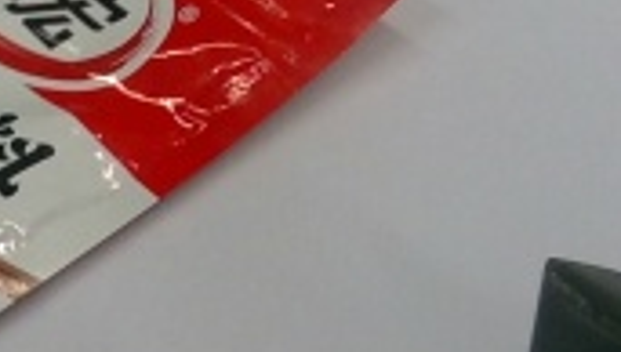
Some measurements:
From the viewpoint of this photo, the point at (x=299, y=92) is 21.2 cm away.
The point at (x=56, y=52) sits 20.8 cm from the camera.
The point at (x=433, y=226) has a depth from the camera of 20.4 cm.
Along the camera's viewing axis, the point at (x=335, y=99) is 22.4 cm out.
